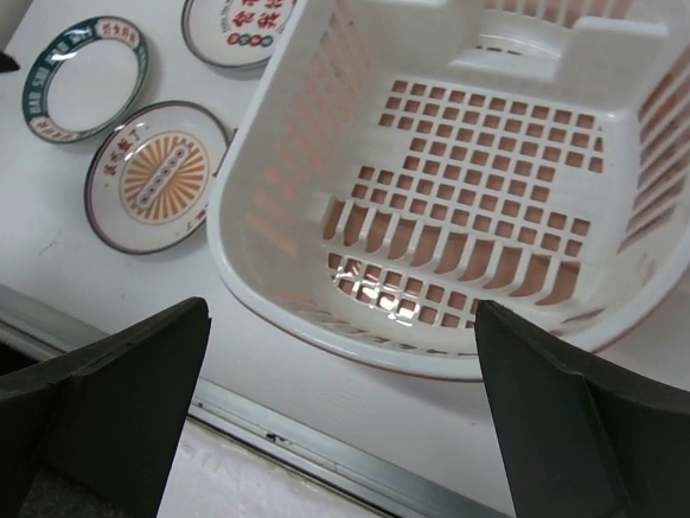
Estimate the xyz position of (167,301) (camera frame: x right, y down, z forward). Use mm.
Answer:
(-200, 48, 530)

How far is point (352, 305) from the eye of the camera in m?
0.462

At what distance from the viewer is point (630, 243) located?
0.357m

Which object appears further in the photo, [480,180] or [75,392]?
[480,180]

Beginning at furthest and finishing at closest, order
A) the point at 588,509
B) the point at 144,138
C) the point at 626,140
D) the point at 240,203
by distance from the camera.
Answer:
the point at 144,138, the point at 626,140, the point at 240,203, the point at 588,509

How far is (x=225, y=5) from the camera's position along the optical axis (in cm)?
61.9

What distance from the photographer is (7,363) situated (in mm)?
555

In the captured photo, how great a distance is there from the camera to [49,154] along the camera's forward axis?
2.082ft

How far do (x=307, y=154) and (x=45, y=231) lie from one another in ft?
1.285

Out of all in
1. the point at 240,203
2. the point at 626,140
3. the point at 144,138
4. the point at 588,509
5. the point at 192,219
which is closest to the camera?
the point at 588,509

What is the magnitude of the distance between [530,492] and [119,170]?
608 millimetres

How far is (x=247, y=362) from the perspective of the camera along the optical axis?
487 millimetres

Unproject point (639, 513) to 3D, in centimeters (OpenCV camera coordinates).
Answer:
(4.2, 3.7, 6.6)

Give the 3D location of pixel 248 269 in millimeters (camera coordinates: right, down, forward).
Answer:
(-72, 8, 353)

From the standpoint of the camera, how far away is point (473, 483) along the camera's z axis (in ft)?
1.329

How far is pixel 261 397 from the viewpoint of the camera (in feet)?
1.557

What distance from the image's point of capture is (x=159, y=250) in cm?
52.4

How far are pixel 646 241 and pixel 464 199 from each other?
179 millimetres

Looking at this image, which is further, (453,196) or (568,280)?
(453,196)

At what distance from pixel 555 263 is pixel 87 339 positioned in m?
0.511

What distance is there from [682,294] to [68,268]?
663 mm

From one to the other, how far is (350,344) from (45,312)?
18.08 inches

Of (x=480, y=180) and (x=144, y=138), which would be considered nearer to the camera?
(x=480, y=180)
